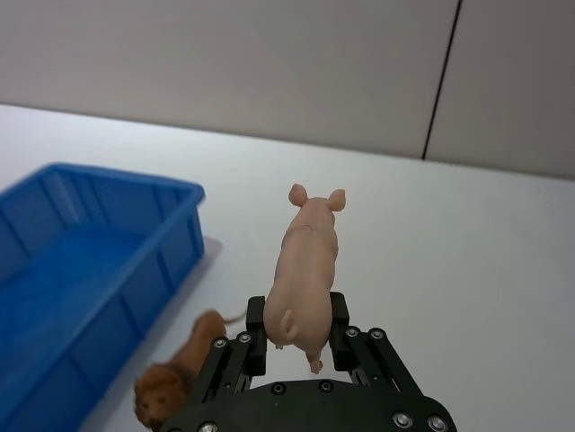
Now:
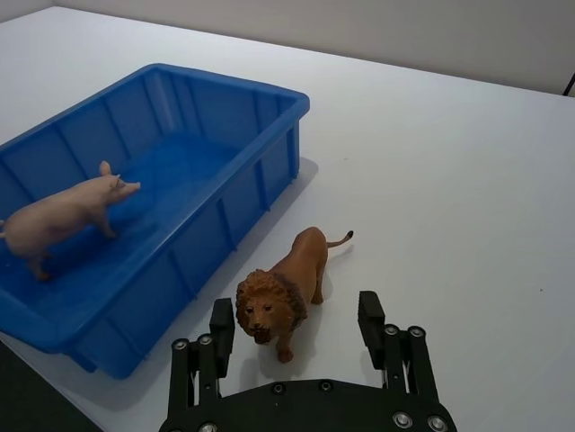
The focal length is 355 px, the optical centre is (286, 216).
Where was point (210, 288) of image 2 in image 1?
[119, 383]
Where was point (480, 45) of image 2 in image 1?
[351, 124]
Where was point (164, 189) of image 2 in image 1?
[69, 285]
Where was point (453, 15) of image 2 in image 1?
[326, 102]
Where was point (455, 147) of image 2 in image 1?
[340, 212]
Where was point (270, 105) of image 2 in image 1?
[170, 195]
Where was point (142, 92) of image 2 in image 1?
[41, 191]
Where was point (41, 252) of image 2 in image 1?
out of view
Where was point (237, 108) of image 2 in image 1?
[139, 199]
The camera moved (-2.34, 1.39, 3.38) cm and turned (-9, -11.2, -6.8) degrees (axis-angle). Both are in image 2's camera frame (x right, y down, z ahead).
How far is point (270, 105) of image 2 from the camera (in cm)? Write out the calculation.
In image 1: (170, 195)
Lens distortion: small
Without the rotation = (170, 195) rotated by (9, 11.2, 6.8) degrees = (248, 131)
Disparity in y = 131 - 105 = 26 px
Pixels from centre = 131 - 216 = -85 px
Depth = (focal length * move down - pixels from centre * move ahead) / disparity = (355 * 1.39 - (-85) * 3.38) / 26 = (493.45 - (-287.3)) / 26 = 780.75 / 26 = 30.0 cm
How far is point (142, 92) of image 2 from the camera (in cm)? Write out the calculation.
In image 1: (41, 191)
Lens distortion: small
Without the rotation = (41, 191) rotated by (9, 11.2, 6.8) degrees = (134, 116)
Disparity in y = 116 - 92 = 24 px
Pixels from centre = 116 - 216 = -100 px
Depth = (focal length * move down - pixels from centre * move ahead) / disparity = (355 * 1.39 - (-100) * 3.38) / 24 = (493.45 - (-338)) / 24 = 831.45 / 24 = 34.6 cm
